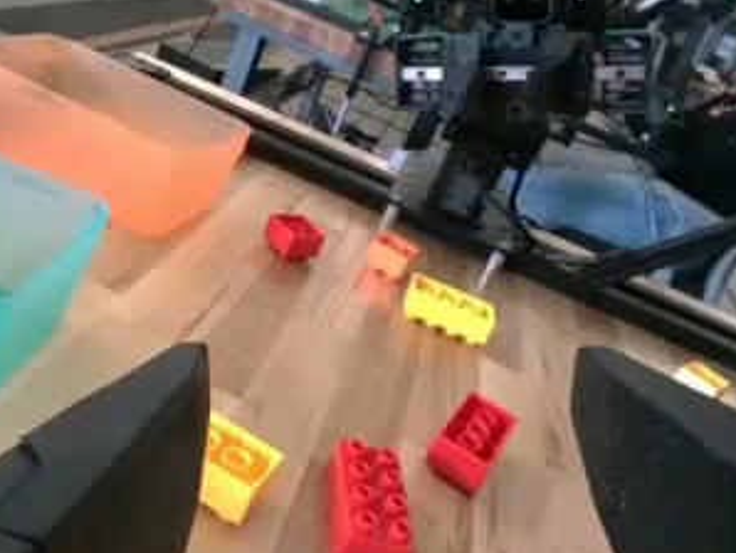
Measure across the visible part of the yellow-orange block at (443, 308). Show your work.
Physical span ≈ 6.8 cm
Edges: (405, 293), (492, 329)
Apparent span = √((492 − 405)² + (329 − 293)²) = 94 px
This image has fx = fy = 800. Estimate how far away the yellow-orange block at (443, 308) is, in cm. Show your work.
Depth = focal length × physical span / apparent span = 800 × 6.8 / 94 = 57.9 cm
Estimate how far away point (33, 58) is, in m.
0.601
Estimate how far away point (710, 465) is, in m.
0.076
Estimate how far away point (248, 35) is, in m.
1.805
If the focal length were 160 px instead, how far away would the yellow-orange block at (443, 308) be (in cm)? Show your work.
Depth = focal length × physical span / apparent span = 160 × 6.8 / 94 = 11.6 cm
